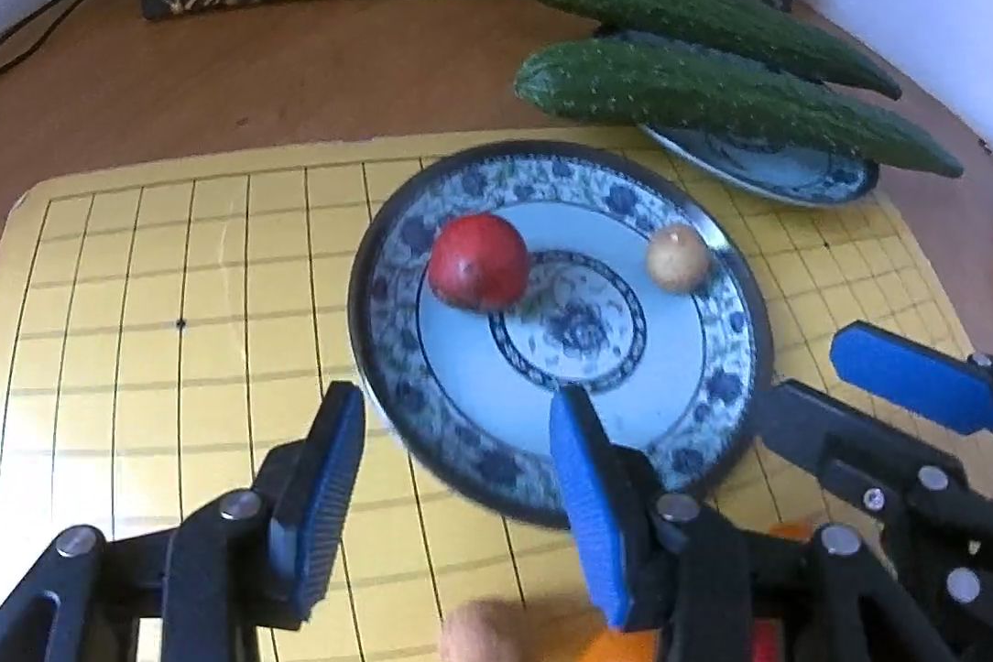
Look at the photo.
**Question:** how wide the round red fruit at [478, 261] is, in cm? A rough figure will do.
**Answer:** about 3 centimetres

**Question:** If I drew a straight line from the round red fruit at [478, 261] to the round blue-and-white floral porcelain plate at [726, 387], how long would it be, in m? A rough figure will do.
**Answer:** about 0.10 metres

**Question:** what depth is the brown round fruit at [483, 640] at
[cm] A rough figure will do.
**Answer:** about 11 centimetres

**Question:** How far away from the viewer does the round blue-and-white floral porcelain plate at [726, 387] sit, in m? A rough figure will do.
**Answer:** about 0.17 metres

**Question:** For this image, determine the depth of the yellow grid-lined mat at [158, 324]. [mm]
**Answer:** about 173 millimetres

